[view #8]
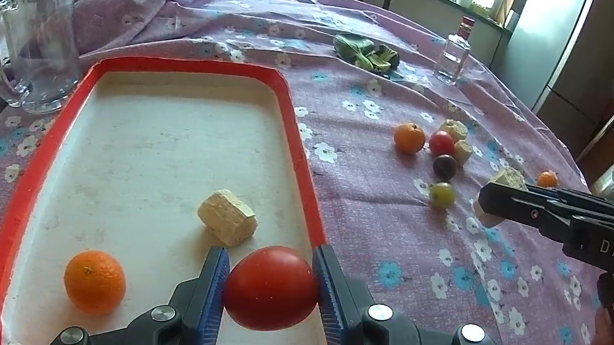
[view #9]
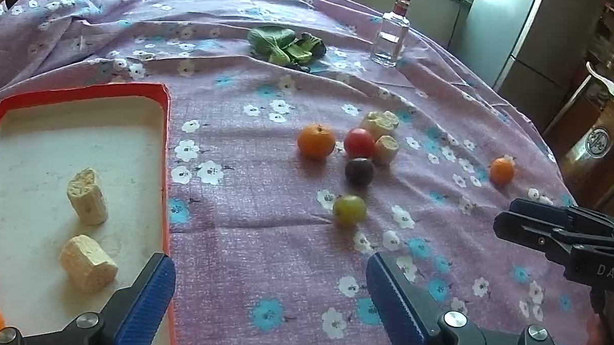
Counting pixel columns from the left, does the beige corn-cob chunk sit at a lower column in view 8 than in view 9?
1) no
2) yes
1
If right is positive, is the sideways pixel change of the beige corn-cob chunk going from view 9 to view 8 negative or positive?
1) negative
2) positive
2
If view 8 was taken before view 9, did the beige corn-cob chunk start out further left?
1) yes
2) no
2
